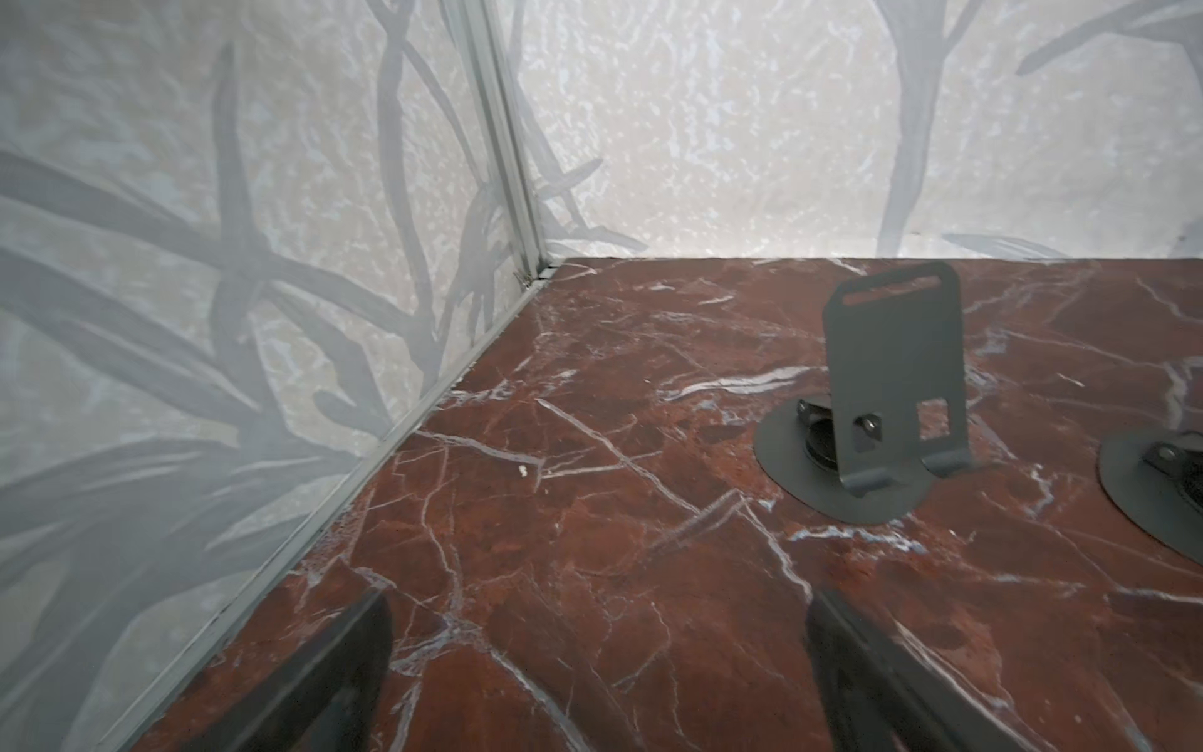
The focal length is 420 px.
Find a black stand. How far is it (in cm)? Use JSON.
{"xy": [846, 450], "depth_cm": 17.9}
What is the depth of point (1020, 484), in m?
0.200
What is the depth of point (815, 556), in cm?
19.0
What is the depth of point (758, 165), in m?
0.413
